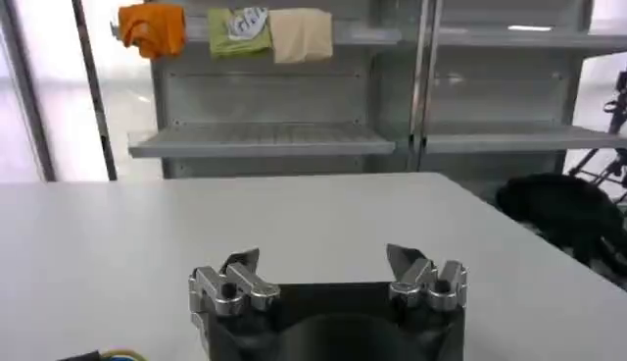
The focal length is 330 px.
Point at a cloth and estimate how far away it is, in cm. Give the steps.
Location: (151, 22)
Edge pixels: (120, 30), (184, 30)
Size in pixels = 184 - 120 = 64 px
Actual size ≈ 18.9 cm
Distance from the camera = focal length × actual size / size in pixels = 330 × 18.9 / 64 = 97.5 cm
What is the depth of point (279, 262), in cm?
33.3
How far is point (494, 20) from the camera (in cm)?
141.0
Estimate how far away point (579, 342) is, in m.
0.232
